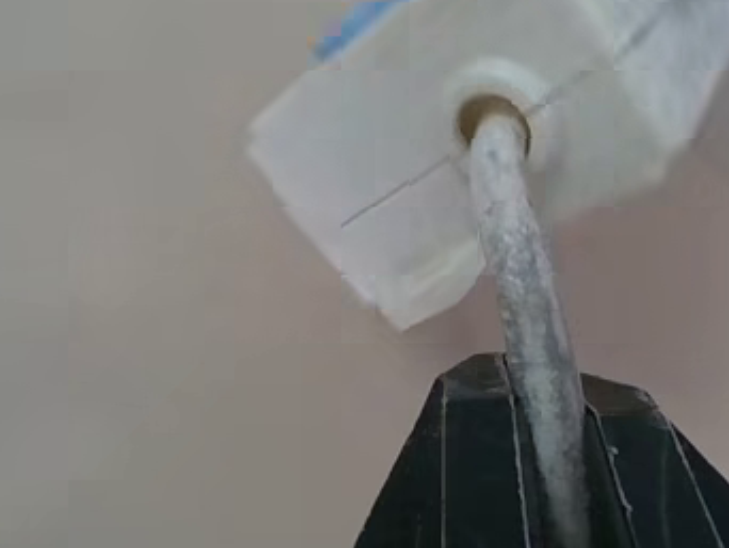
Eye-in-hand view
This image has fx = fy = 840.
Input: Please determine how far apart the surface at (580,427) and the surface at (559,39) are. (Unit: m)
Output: 0.054 m
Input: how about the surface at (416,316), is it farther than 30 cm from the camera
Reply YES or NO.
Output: NO
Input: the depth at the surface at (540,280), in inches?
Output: 3.4 in
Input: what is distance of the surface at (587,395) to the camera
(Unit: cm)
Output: 7.8 cm
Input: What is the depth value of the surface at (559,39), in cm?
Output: 10.5 cm
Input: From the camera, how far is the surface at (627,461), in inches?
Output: 2.6 in
